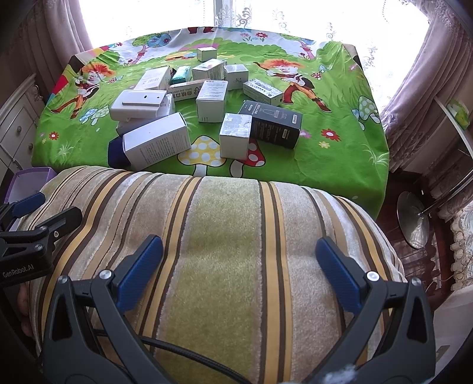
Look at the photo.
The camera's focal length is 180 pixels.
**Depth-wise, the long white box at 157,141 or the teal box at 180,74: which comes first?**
The long white box is the nearer one.

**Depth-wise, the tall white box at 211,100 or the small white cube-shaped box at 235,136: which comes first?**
The small white cube-shaped box is the nearer one.

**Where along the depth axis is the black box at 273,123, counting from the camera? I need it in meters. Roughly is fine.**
The black box at 273,123 sits about 0.22 m away.

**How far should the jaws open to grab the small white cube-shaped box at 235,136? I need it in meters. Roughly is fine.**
Approximately 0.03 m.

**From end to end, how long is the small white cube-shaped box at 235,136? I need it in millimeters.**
Roughly 57 mm at its longest.

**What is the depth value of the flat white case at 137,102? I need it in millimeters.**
I'd say 211 mm.

